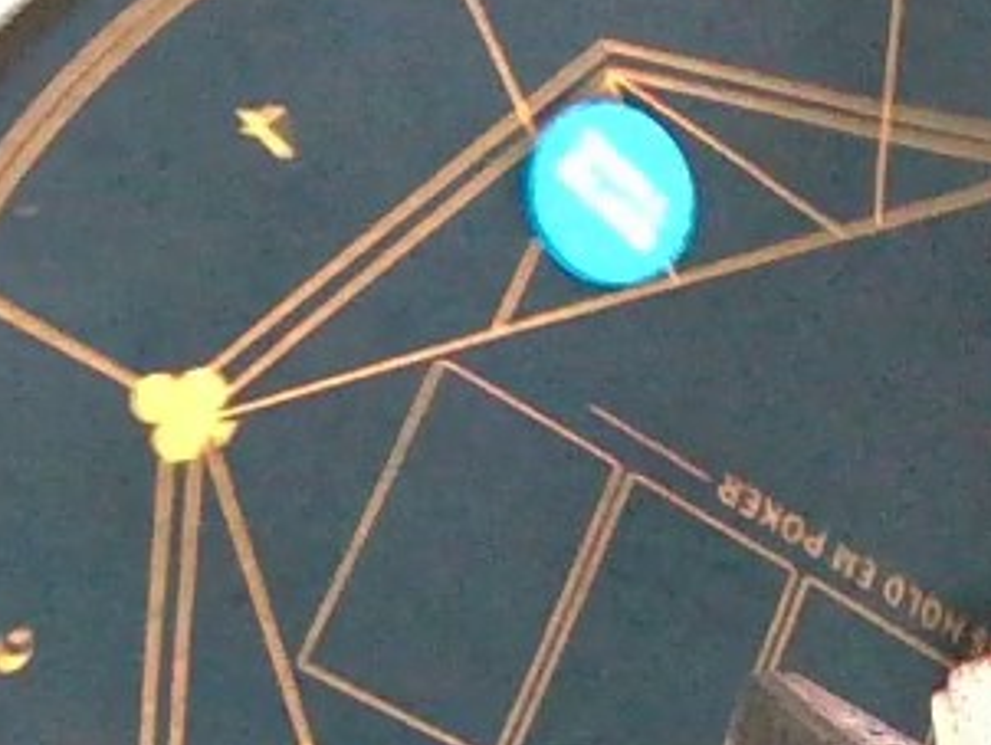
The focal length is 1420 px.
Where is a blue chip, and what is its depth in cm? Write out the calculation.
Pixel: (605, 195)
Edge pixels: (579, 102), (639, 282)
Span in the image = √((639 − 579)² + (282 − 102)²) = 190 px
Real span ≈ 5.1 cm
Depth = focal length × real span ÷ span in the image = 1420 × 5.1 ÷ 190 = 38.1 cm
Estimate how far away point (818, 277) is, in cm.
40.9
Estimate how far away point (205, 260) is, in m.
0.350
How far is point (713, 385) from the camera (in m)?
0.396
